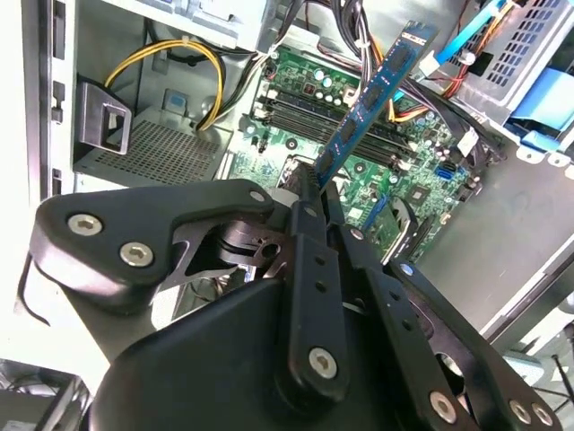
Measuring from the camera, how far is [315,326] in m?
0.073

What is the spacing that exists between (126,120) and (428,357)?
19.9 cm

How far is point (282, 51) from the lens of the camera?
31.3 centimetres

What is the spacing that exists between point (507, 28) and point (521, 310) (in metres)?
0.199

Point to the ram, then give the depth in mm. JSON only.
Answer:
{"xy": [372, 99], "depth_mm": 150}

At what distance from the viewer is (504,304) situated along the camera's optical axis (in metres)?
0.264

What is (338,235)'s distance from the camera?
0.129 m

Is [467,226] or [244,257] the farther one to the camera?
[467,226]

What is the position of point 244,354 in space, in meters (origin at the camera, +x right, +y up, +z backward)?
(-0.008, -0.027, -0.068)

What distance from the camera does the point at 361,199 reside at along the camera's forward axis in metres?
0.388

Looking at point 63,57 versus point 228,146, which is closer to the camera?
point 63,57

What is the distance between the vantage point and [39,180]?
0.695ft

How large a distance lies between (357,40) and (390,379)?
24.5 cm

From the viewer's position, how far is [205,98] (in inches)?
13.62

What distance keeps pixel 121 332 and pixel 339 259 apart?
0.070m

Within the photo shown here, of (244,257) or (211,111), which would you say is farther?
(211,111)

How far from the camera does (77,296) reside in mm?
69

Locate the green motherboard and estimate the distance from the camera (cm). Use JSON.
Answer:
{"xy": [359, 192], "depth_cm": 38.3}

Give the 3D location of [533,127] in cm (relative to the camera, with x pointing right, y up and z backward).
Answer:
(14.4, 4.9, -20.5)
